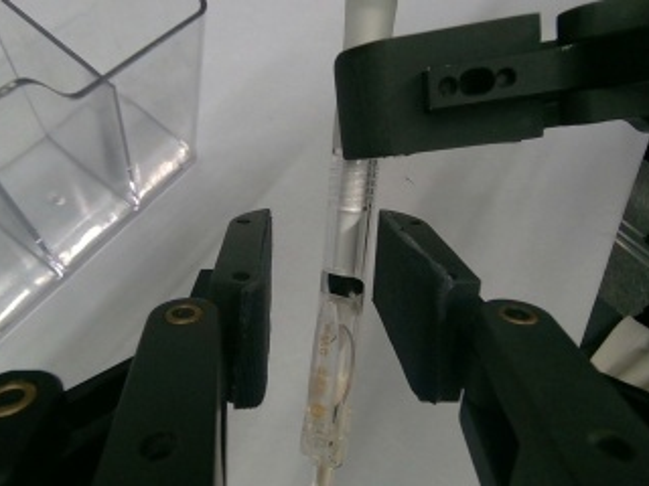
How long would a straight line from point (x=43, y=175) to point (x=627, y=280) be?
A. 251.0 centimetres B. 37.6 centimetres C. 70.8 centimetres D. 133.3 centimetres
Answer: D
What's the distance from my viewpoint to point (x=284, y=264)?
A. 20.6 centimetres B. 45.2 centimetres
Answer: A
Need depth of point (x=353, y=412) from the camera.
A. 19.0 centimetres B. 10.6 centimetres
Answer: A
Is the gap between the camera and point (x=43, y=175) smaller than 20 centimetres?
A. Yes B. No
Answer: A
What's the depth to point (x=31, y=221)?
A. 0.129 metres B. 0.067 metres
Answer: A
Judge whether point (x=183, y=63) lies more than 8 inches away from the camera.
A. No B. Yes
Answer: A
